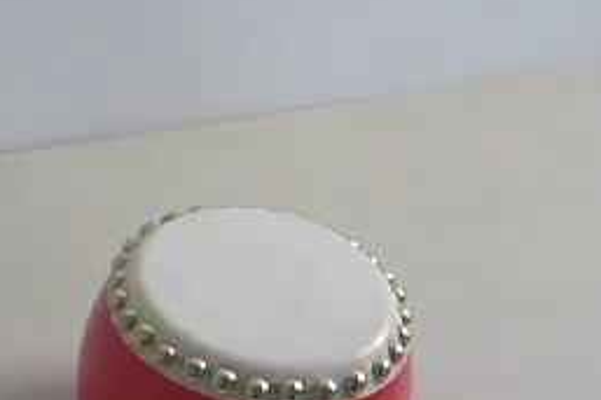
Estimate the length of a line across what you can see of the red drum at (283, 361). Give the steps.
True span ~ 12.8 cm
Opposite edges: (79, 385), (407, 348)
Apparent span = sqrt((407 - 79)**2 + (385 - 348)**2) = 330 px
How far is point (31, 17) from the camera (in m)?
0.650
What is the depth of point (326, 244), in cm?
46.5
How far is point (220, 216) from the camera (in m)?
0.476
